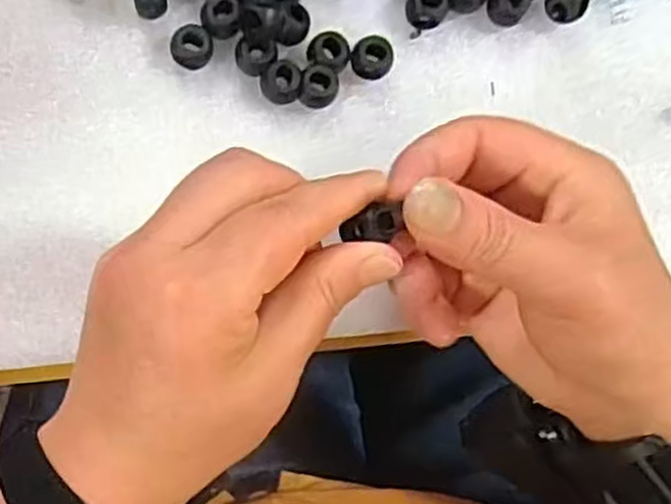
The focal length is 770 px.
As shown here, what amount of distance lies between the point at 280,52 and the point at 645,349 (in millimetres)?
188

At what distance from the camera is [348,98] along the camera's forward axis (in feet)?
1.175

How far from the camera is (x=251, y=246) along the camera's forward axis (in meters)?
0.230

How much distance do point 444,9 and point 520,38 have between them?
0.124ft

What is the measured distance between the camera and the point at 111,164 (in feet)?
1.080

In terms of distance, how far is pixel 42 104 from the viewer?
12.83 inches

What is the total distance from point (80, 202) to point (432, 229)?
0.156 metres

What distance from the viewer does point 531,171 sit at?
28.6 cm

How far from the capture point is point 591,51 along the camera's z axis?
38.5cm

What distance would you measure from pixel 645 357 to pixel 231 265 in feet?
0.472

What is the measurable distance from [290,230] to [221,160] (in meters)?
0.033

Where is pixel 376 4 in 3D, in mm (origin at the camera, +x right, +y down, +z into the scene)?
(14, -106, 365)

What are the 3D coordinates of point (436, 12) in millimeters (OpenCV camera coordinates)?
(40, -100, 363)

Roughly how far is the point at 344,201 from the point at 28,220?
0.146 metres

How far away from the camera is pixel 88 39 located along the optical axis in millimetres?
335

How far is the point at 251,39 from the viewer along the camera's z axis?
0.338 meters

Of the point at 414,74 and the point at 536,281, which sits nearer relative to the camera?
the point at 536,281

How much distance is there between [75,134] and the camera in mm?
327

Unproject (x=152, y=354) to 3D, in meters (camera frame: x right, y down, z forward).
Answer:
(-0.054, 0.030, 0.220)
